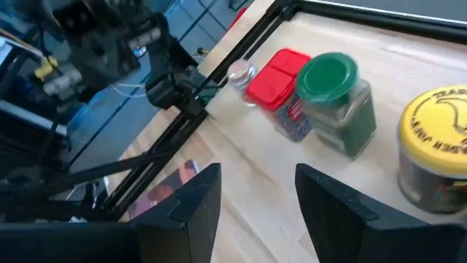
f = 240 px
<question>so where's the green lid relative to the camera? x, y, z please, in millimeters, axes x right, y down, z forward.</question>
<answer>[69, -43, 179]</answer>
